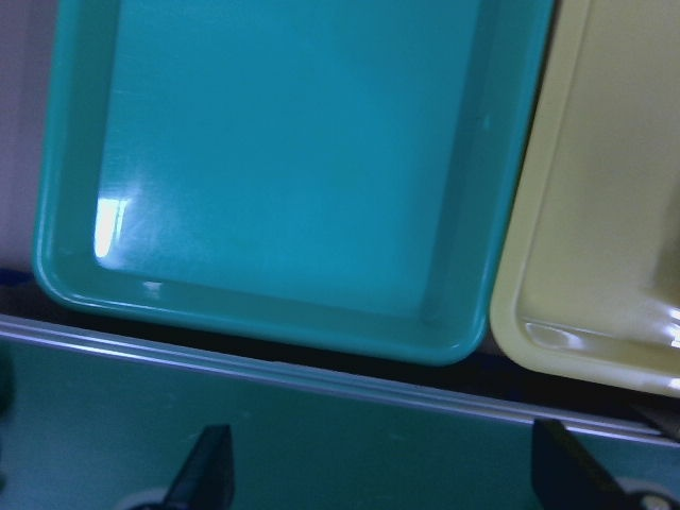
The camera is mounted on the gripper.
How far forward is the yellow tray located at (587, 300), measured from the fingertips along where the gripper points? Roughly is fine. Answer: approximately 15 centimeters
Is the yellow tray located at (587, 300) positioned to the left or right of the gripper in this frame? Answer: right
